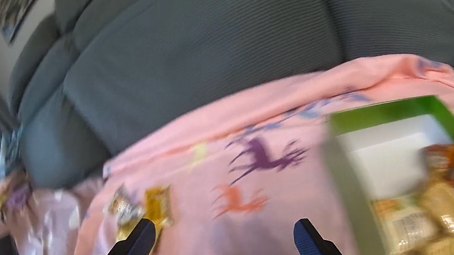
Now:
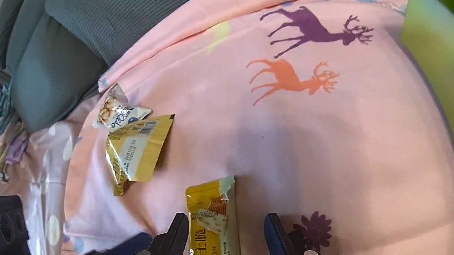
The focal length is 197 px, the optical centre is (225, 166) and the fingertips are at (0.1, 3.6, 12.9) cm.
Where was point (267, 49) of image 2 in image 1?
[227, 176]
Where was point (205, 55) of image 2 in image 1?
[187, 173]
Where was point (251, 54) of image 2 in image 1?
[216, 179]
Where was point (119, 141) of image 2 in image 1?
[125, 232]
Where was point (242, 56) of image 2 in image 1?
[211, 179]
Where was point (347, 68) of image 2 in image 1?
[276, 192]
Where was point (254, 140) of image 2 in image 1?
[210, 244]
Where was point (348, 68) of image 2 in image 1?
[277, 192]
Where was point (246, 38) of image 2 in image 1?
[215, 163]
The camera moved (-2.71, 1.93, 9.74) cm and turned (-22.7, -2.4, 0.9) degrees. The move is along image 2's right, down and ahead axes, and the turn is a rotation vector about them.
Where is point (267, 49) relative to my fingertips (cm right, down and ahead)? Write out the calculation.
Same point in image 1: (227, 176)
Lens distortion: too large to triangulate
Estimated depth ≈ 16.4 cm
Right of the camera ≈ 4.1 cm
Down from the camera ≈ -11.5 cm
From the fingertips = (right, down, depth) - fingertips = (4.1, -11.5, 16.4) - (0.1, 3.6, 12.9) = (4.0, -15.1, 3.5) cm
Between the fingers? no
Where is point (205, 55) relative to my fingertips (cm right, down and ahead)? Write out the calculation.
Same point in image 1: (187, 173)
Lens distortion: too large to triangulate
Estimated depth ≈ 20.7 cm
Right of the camera ≈ -2.4 cm
Down from the camera ≈ -13.3 cm
From the fingertips = (right, down, depth) - fingertips = (-2.4, -13.3, 20.7) - (0.1, 3.6, 12.9) = (-2.5, -16.9, 7.8) cm
Between the fingers? no
